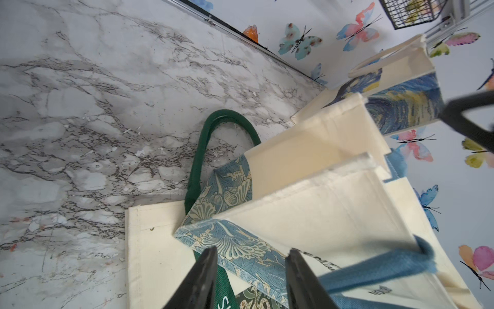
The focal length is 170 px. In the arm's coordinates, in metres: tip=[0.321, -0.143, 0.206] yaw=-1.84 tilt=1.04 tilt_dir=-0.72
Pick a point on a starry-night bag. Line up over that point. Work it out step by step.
Starry-night bag: pixel (395, 78)
Spot straight below the gripper: (164, 246)
Offset right in the picture ~ 0.322 m
Offset up in the picture ~ 0.284 m
Picture right, in the arm's axes = (cos(yaw), sin(yaw)) = (cos(-1.84), sin(-1.84)) = (-0.266, -0.964)
Picture up, in the arm's axes = (-sin(yaw), cos(yaw)) = (0.964, -0.266)
Move = offset right * picture right + offset up * picture up = 0.322 * (-0.266, -0.964) + 0.284 * (0.964, -0.266) = (0.188, -0.386) m
New position = tip + move = (0.321, -0.143) + (0.188, -0.386) = (0.509, -0.529) m
Distance to move = sqrt(0.188**2 + (-0.386)**2) = 0.429 m
Lined up before moving (within 0.02 m)? 0.429 >= 0.02, so no
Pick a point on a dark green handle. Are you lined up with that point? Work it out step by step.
Dark green handle: pixel (222, 116)
Spot straight below the gripper: (164, 246)
Offset right in the picture ~ 0.059 m
Offset up in the picture ~ 0.214 m
Picture right, in the arm's axes = (cos(yaw), sin(yaw)) = (cos(-1.84), sin(-1.84)) = (-0.266, -0.964)
Picture up, in the arm's axes = (-sin(yaw), cos(yaw)) = (0.964, -0.266)
Move = offset right * picture right + offset up * picture up = 0.059 * (-0.266, -0.964) + 0.214 * (0.964, -0.266) = (0.191, -0.114) m
New position = tip + move = (0.321, -0.143) + (0.191, -0.114) = (0.512, -0.257) m
Distance to move = sqrt(0.191**2 + (-0.114)**2) = 0.222 m
Lined up (within 0.02 m)? 0.222 >= 0.02, so no
